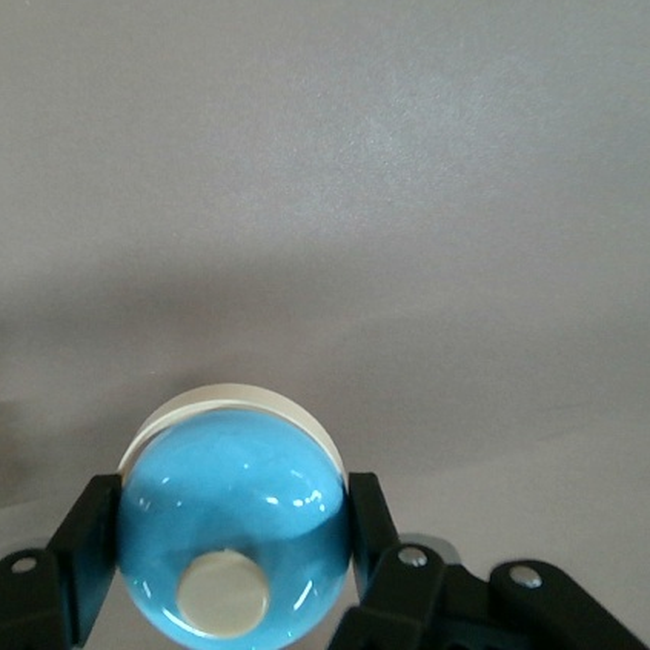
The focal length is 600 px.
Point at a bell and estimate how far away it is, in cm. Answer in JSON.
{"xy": [231, 533], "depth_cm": 12.9}
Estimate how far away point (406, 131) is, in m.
0.227
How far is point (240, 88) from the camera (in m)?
0.225
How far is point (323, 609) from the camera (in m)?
0.138
